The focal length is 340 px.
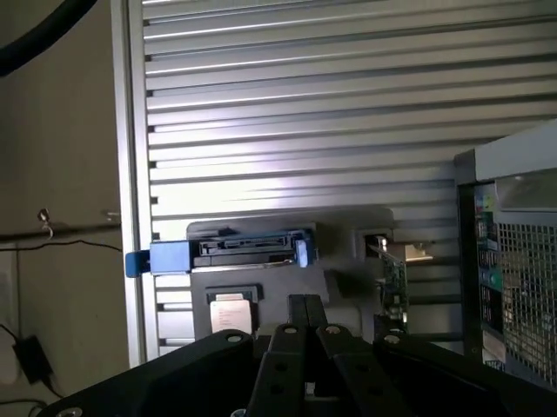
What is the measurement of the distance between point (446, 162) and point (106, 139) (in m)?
1.319

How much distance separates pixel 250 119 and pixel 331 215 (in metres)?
0.136

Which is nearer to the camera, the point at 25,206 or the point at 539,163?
the point at 539,163

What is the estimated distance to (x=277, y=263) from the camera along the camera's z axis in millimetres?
212

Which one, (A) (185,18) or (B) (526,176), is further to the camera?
(A) (185,18)

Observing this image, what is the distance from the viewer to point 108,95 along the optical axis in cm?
133.5

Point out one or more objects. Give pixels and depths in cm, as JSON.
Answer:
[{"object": "disk", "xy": [244, 252], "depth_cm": 21.4}]

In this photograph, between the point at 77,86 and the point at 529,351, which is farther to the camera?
the point at 77,86

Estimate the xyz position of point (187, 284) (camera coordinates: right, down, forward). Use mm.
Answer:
(-101, 80, 380)

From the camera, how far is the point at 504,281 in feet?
0.943

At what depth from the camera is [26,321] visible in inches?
54.57

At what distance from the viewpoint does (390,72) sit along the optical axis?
35.6 cm

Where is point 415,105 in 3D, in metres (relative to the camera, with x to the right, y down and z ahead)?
(0.142, -0.111, 0.353)

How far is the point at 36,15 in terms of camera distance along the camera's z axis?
1.398m

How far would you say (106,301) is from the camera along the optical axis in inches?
52.43

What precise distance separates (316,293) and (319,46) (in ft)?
0.859

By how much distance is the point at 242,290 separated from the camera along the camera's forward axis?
1.167 feet

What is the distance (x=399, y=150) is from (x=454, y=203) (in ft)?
0.258
